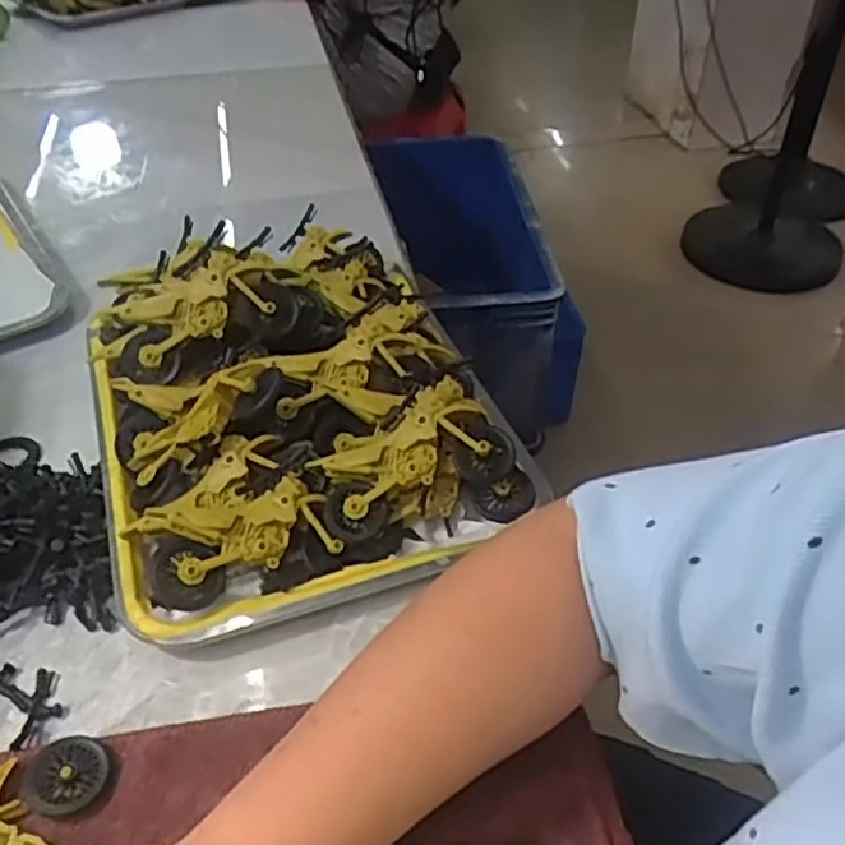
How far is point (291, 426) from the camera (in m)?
0.50
